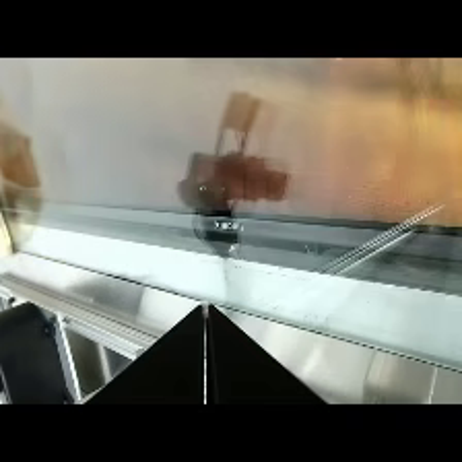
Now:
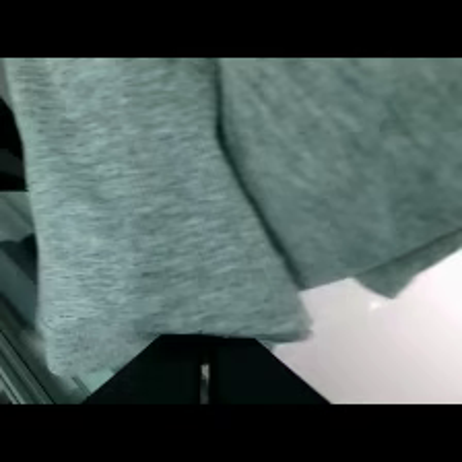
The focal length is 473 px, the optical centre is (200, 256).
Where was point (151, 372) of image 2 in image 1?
on the gripper
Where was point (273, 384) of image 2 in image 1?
on the gripper
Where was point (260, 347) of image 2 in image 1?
on the gripper
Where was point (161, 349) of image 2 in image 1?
on the gripper
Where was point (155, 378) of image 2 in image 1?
on the gripper
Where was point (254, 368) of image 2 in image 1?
on the gripper
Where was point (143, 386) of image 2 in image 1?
on the gripper
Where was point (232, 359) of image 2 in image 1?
on the gripper
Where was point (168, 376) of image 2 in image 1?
on the gripper
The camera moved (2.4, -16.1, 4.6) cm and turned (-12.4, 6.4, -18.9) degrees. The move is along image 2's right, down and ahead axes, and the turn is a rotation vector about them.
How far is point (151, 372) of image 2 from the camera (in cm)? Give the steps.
Same point in image 1: it moves with the camera, so can't triangulate
Depth ≈ 11.3 cm
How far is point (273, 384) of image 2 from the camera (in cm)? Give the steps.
Same point in image 1: it moves with the camera, so can't triangulate
Depth ≈ 10.7 cm
